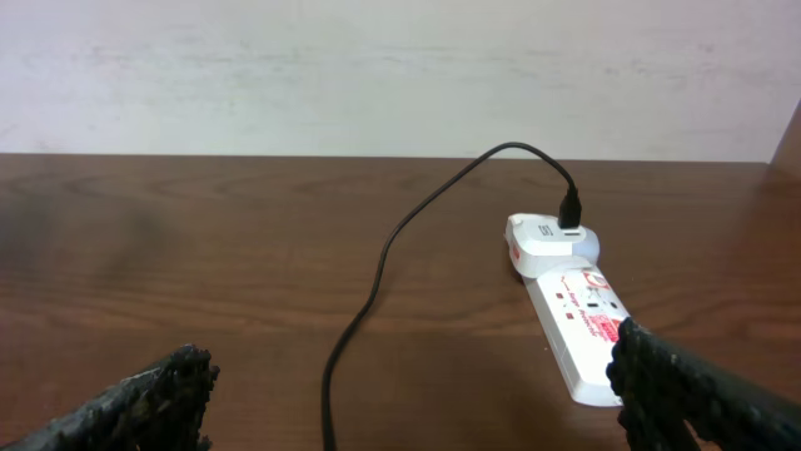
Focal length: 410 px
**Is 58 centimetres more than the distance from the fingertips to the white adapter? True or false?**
true

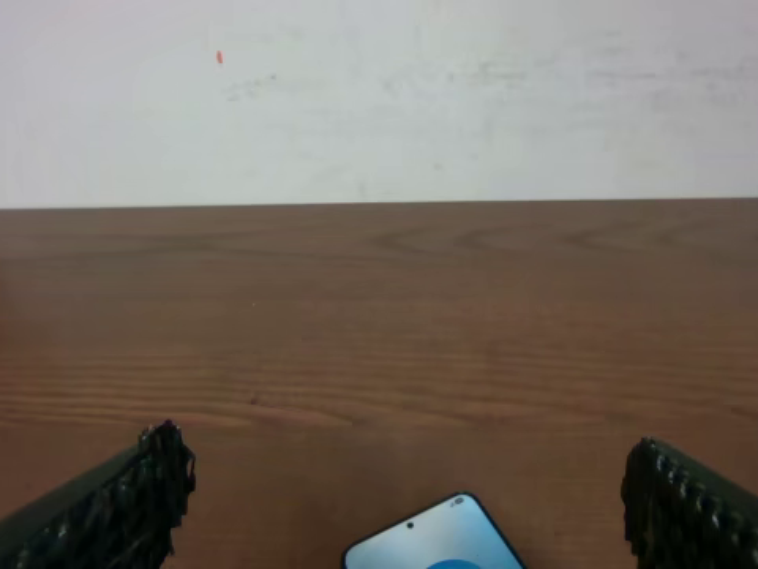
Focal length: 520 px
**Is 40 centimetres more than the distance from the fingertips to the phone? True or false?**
true

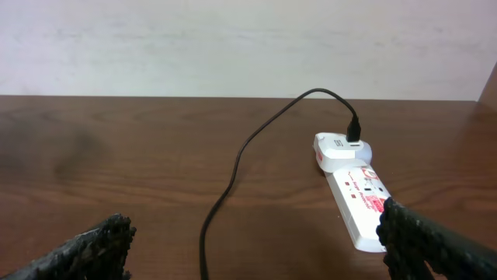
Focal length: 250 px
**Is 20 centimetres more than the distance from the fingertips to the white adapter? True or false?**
false

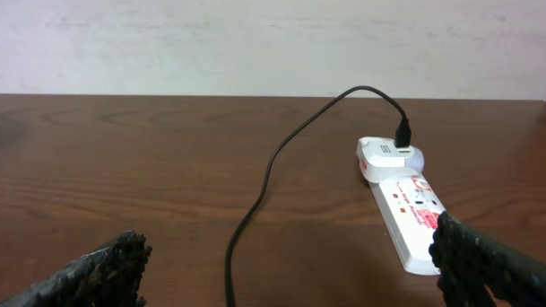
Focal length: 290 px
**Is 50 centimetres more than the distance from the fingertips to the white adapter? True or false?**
true

